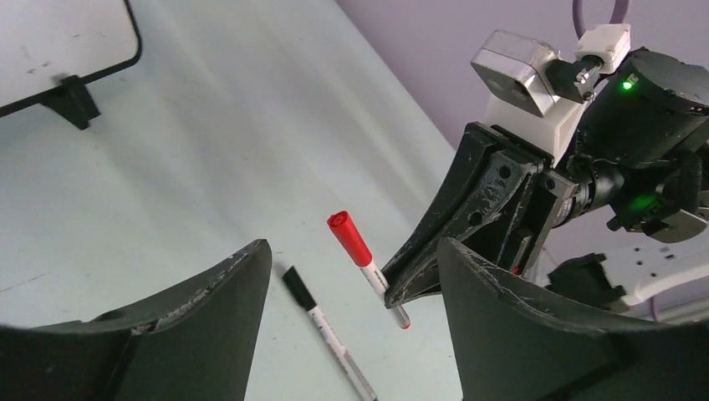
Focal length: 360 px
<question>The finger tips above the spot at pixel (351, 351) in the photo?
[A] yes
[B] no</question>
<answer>A</answer>
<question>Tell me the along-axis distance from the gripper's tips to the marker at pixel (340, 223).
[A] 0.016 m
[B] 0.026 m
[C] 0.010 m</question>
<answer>B</answer>
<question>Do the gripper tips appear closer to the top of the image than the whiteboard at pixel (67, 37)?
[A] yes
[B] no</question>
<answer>B</answer>
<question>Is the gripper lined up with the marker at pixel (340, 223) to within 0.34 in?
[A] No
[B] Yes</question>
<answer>A</answer>
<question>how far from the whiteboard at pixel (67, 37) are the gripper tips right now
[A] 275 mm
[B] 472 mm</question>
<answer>A</answer>
